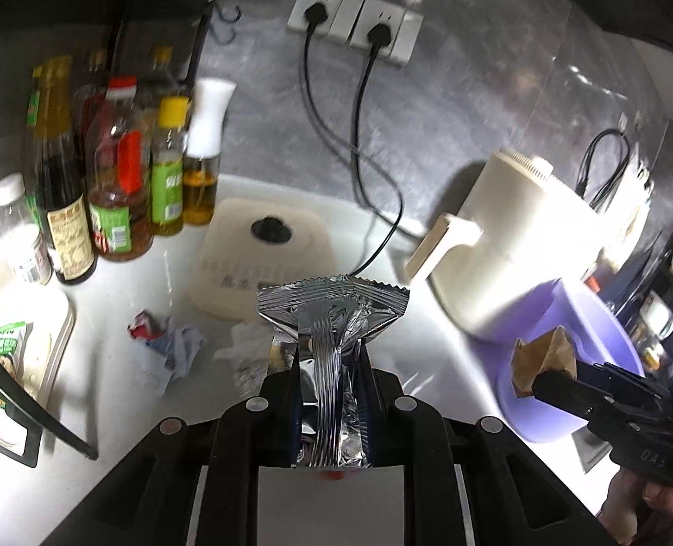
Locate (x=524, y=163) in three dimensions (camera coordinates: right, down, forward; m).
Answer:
(0.245, -0.144, 0.292)

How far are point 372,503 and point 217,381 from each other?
0.573 feet

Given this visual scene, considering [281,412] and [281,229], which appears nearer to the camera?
[281,412]

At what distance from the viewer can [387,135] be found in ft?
1.321

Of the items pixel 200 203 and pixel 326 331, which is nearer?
pixel 326 331

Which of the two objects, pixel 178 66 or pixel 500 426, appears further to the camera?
pixel 178 66

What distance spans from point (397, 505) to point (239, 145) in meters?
0.491

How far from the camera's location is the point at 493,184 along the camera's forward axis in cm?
34.3

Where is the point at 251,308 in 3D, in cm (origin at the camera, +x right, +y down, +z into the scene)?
(-8.4, 3.5, 27.3)

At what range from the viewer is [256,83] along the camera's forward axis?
12.94 inches

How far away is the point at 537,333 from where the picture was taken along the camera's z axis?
27.9 cm

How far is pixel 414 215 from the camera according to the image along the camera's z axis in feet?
1.645

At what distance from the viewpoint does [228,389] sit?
22.4cm

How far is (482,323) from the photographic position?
0.364 m

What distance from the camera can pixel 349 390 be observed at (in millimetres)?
96

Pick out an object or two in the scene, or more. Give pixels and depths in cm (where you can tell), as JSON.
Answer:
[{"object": "cream air fryer", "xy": [523, 242], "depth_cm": 29.7}, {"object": "cream induction cooker", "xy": [264, 265], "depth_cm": 32.3}, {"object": "purple bin", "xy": [574, 334]}, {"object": "silver foil wrapper", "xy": [333, 316], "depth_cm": 11.6}, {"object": "white tissue", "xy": [245, 344], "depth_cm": 25.2}, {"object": "white tray", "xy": [41, 316]}]

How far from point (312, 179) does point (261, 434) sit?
16.54 inches

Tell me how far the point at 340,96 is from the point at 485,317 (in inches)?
14.81
